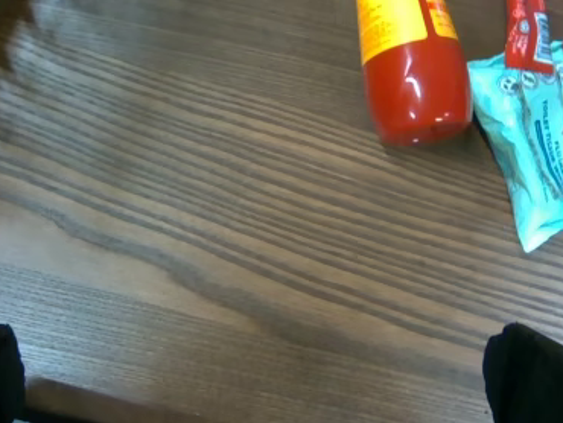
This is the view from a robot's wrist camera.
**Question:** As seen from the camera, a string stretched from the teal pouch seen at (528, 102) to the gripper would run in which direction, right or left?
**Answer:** Left

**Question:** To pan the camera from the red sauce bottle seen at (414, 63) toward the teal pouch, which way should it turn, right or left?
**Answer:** Right

